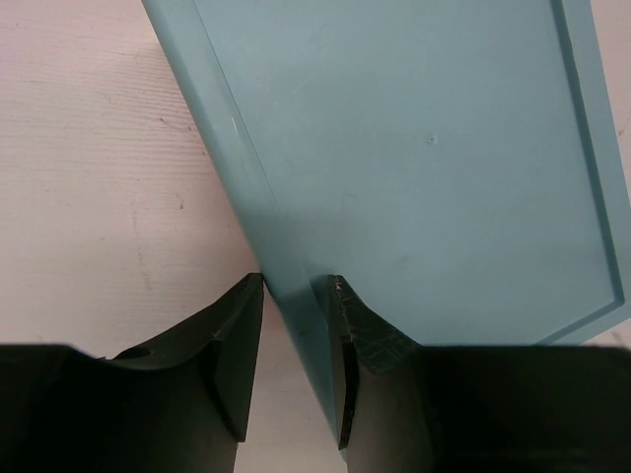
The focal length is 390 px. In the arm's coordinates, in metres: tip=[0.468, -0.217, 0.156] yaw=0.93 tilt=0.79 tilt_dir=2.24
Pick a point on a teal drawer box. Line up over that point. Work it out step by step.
Teal drawer box: pixel (415, 148)
Spot straight below the gripper: (294, 283)
Gap right in the picture ≈ 0.048 m
Gap up in the picture ≈ 0.052 m
Picture right, in the arm's axes = (cos(yaw), sin(yaw)) = (cos(0.93), sin(0.93)) = (0.598, 0.802)
Picture up, in the arm's axes = (-sin(yaw), cos(yaw)) = (-0.802, 0.598)
Move = gap right · picture right + gap up · picture up = 0.048 · (0.598, 0.802) + 0.052 · (-0.802, 0.598) = (-0.013, 0.070) m
New position = tip + move = (0.468, -0.217) + (-0.013, 0.070) = (0.455, -0.147) m
Length of the move = √((-0.013)² + 0.070²) = 0.071 m
Already lined up (within 0.02 m)? 0.071 ≥ 0.02, so no
